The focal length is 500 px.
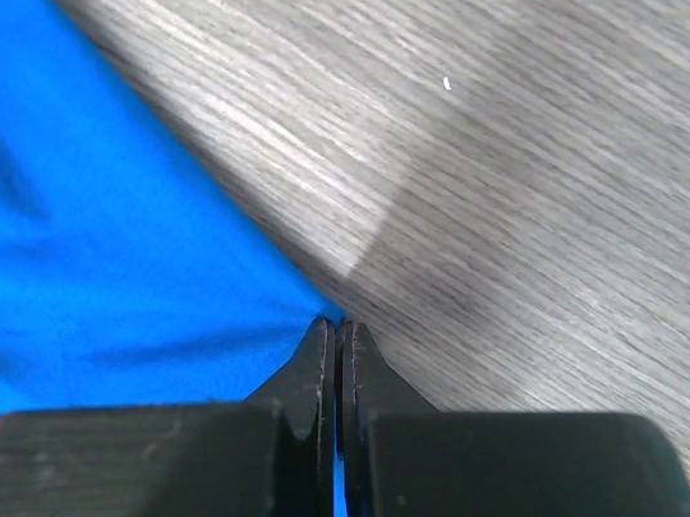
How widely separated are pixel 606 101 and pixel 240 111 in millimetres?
95

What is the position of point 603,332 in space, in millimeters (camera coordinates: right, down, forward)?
(70, 20, 133)

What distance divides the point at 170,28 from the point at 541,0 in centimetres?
9.8

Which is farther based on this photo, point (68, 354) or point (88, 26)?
point (68, 354)

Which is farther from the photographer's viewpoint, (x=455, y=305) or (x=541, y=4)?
(x=455, y=305)

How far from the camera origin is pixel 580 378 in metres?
0.137

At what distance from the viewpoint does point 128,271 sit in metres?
0.155

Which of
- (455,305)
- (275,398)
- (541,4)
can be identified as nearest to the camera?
(275,398)

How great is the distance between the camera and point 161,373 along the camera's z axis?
0.163 metres

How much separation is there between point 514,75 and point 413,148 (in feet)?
0.099

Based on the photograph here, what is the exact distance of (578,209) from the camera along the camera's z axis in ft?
0.415

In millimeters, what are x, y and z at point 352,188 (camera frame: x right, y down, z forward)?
(2, -20, 140)

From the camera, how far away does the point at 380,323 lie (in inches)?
5.86

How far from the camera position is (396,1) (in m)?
0.125

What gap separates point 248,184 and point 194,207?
1.7 cm

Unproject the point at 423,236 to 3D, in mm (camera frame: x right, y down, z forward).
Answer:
(22, -6, 139)

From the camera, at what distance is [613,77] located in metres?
0.117

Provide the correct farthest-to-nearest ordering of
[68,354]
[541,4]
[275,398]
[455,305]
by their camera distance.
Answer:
[68,354], [455,305], [541,4], [275,398]

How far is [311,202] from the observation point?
14.4 centimetres

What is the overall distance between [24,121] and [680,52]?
178 mm

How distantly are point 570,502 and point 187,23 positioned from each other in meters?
0.148

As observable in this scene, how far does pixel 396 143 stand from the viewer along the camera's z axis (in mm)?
134
